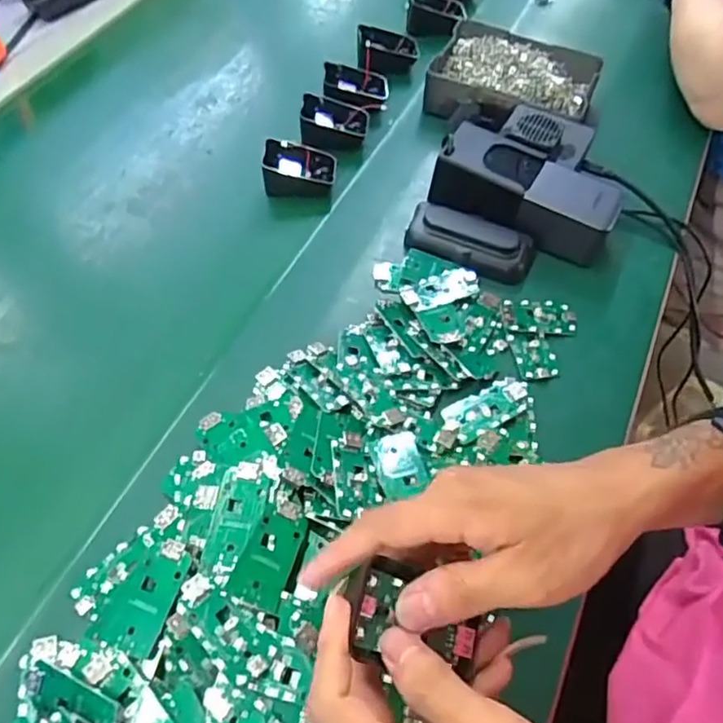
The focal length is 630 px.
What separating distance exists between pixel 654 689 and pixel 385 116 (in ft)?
1.836

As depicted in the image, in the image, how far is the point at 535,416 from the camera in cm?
46.3

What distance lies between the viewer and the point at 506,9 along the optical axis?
828 millimetres

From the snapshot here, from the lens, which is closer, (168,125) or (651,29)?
(168,125)

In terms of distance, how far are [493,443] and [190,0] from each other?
2.443 feet

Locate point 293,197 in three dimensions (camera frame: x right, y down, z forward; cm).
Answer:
(-6.4, -15.5, 59.0)

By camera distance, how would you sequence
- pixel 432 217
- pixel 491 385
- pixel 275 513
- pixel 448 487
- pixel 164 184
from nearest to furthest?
1. pixel 448 487
2. pixel 275 513
3. pixel 491 385
4. pixel 432 217
5. pixel 164 184

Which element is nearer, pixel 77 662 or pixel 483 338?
pixel 77 662

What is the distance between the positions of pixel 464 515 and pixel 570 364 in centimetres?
25.0

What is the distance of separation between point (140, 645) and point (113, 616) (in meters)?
0.024

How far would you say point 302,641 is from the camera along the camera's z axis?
347 mm

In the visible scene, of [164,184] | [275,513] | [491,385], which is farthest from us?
[164,184]

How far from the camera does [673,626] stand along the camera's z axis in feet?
1.532

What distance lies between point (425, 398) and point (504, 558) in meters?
0.194

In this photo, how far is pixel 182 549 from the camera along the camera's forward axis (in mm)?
372

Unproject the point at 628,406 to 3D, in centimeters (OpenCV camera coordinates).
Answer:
(20.0, 3.4, 46.9)

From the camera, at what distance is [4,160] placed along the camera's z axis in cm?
73.5

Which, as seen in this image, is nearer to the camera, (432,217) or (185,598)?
(185,598)

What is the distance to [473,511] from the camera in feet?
0.918

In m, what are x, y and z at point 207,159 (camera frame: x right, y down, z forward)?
(-0.155, -0.204, 0.629)

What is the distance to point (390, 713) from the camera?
0.270 metres

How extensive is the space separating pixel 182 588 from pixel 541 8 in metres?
0.801

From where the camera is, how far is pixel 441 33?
0.738m
